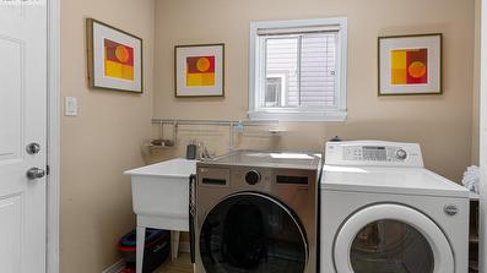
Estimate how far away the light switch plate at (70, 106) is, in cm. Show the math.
Endpoints: (71, 96), (71, 116)
Actual size: about 12.8 cm
Size in pixels = 116 - 96 = 20 px
Focal length: about 270 px
Depth = focal length * actual size / size in pixels = 270 * 12.8 / 20 = 172.8 cm
